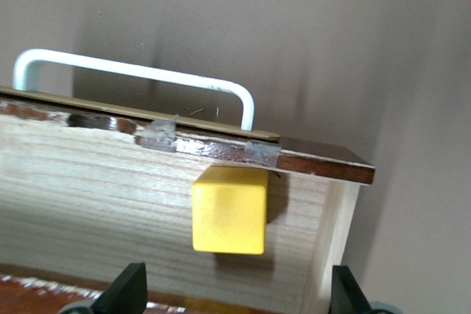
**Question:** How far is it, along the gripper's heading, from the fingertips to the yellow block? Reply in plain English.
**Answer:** About 50 mm along the axis.

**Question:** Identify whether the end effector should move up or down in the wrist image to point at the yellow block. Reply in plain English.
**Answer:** Head up to aim at the yellow block.

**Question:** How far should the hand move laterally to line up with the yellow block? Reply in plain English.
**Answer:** About 10 mm left.

